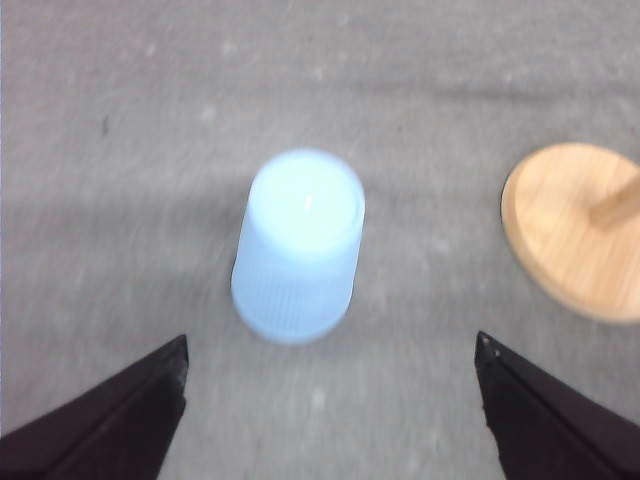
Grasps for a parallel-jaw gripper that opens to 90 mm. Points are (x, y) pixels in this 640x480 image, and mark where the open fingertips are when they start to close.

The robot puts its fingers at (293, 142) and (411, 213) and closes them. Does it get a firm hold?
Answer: No

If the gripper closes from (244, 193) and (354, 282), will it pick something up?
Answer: Yes

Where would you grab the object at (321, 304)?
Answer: [[228, 228], [370, 256]]

